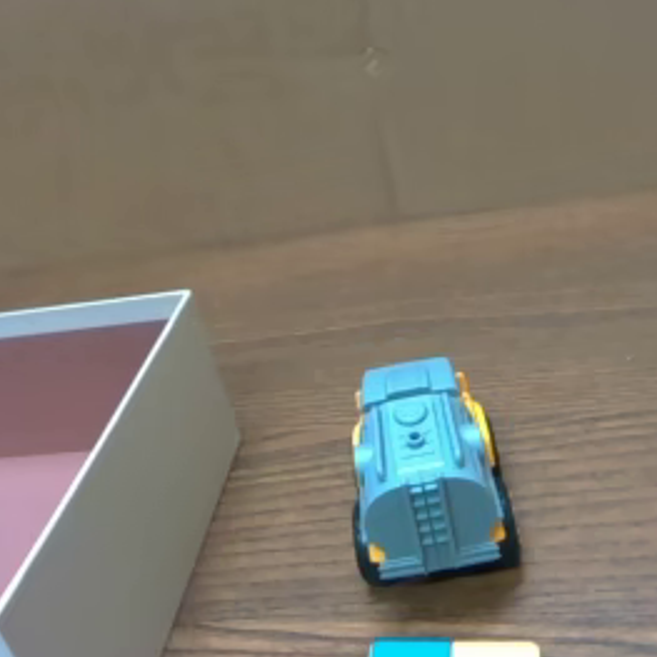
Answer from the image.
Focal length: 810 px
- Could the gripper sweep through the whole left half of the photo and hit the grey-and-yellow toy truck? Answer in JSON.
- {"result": "no"}
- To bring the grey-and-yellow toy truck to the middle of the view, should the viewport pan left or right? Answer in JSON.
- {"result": "right"}
